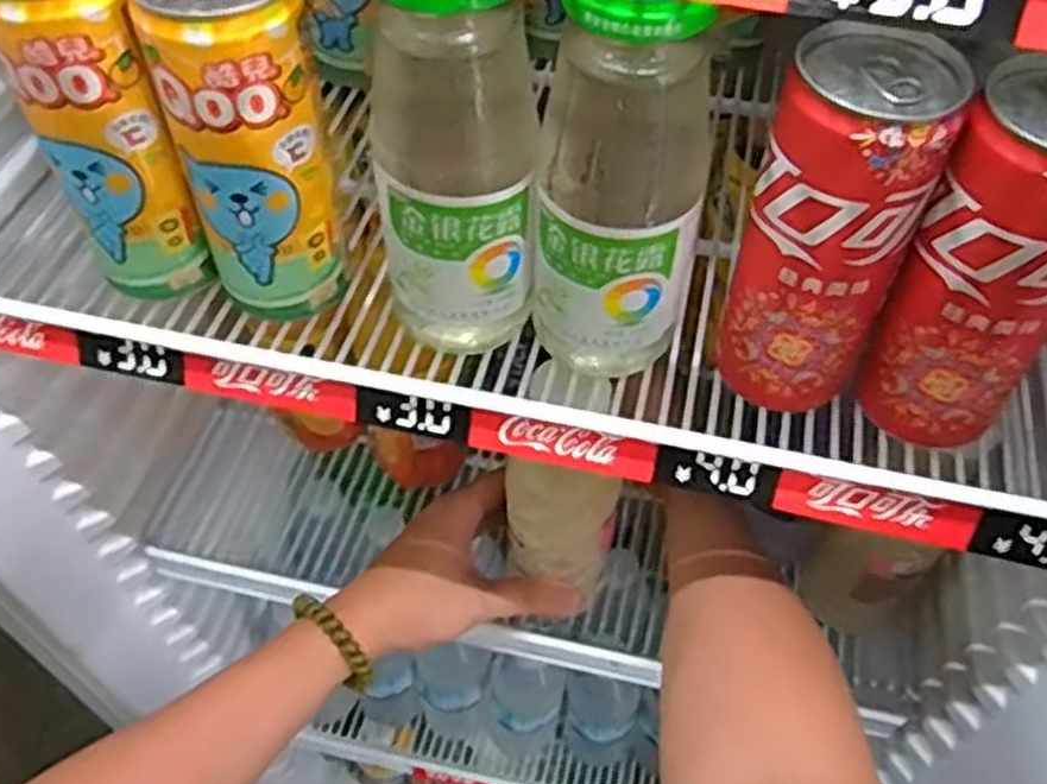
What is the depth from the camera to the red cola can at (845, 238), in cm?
33.5
